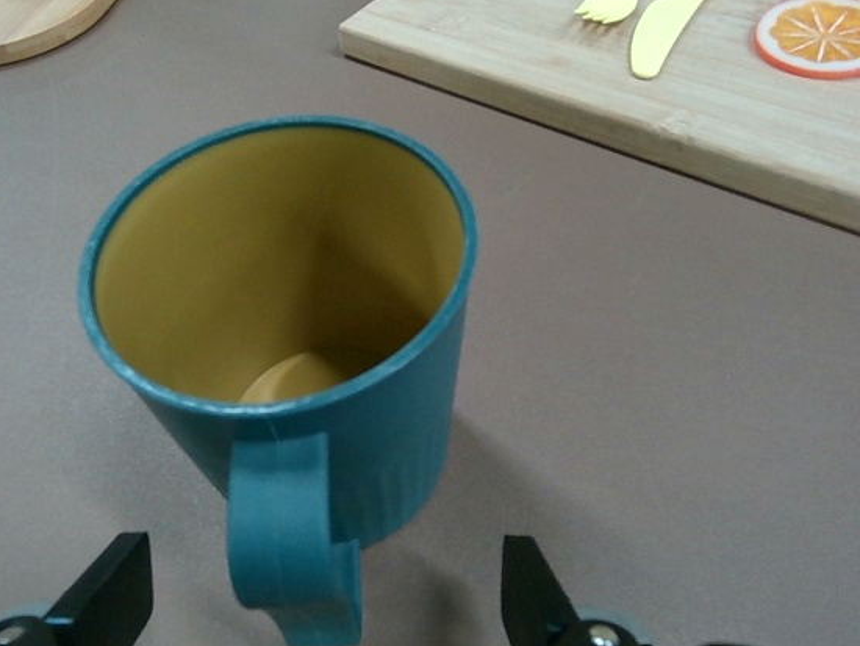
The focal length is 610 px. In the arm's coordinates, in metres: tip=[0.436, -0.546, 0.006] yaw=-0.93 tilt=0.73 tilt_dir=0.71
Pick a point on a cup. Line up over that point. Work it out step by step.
Cup: pixel (391, 429)
Where the gripper would land: (326, 570)
Offset right in the image ≈ 0.021 m
Offset up in the image ≈ 0.008 m
Image right, in the arm's axes = (cos(yaw), sin(yaw)) = (cos(-0.93), sin(-0.93)) = (0.598, -0.802)
Image up, in the arm's axes = (-sin(yaw), cos(yaw)) = (0.802, 0.598)
Move = offset right × image right + offset up × image up = 0.021 × (0.598, -0.802) + 0.008 × (0.802, 0.598) = (0.019, -0.012) m
Goal = tip + move = (0.436, -0.546) + (0.019, -0.012) = (0.455, -0.558) m
Length of the move = √(0.019² + (-0.012)²) = 0.022 m
Lined up already (within 0.02 m)? 0.022 ≥ 0.02, so no
